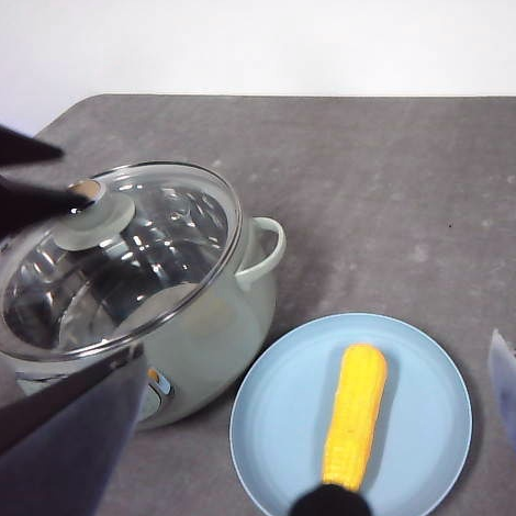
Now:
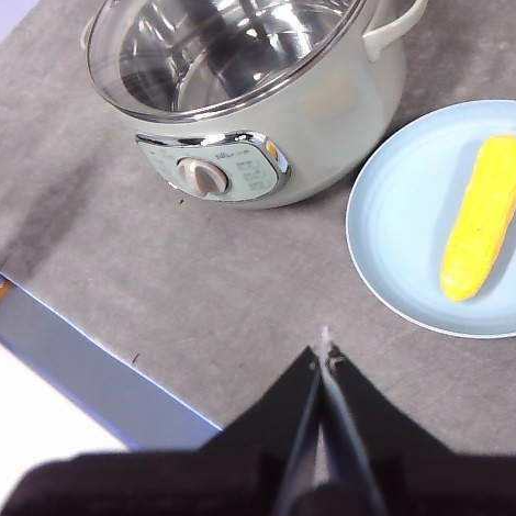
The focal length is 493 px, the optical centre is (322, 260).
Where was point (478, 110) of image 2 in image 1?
[338, 321]
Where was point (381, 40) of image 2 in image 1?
[251, 277]
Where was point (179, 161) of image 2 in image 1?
hidden
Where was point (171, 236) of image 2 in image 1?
hidden
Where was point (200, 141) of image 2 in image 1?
hidden
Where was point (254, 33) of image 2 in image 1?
[137, 264]
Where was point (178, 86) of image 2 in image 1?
[60, 319]
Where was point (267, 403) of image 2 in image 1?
on the gripper
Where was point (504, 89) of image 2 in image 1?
[358, 302]
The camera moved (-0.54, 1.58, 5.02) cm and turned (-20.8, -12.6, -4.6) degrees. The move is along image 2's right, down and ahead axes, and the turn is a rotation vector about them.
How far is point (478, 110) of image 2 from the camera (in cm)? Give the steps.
In image 1: (338, 321)
Lens distortion: small
With the camera's turn undone = (338, 321) rotated by (20.8, 12.6, 4.6) degrees = (454, 144)
Disparity in y = 144 - 110 = 34 px
Pixels from centre = 144 - 260 = -116 px
Depth = (focal length * move down - pixels from centre * move ahead) / disparity = (493 * 1.58 - (-116) * 5.02) / 34 = (778.94 - (-582.32)) / 34 = 1361.26 / 34 = 40.0 cm
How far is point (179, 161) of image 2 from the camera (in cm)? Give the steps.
In image 1: hidden, so can't triangulate
Estimated depth ~ 37.3 cm
